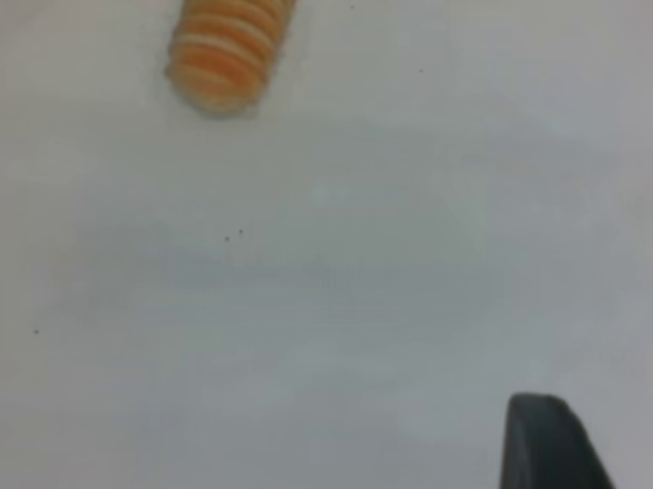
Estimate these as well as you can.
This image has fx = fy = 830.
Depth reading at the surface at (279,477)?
41.1 cm
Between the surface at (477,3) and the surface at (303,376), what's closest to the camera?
the surface at (303,376)
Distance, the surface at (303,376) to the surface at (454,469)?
8.8 cm
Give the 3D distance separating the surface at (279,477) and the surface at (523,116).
25.9 cm
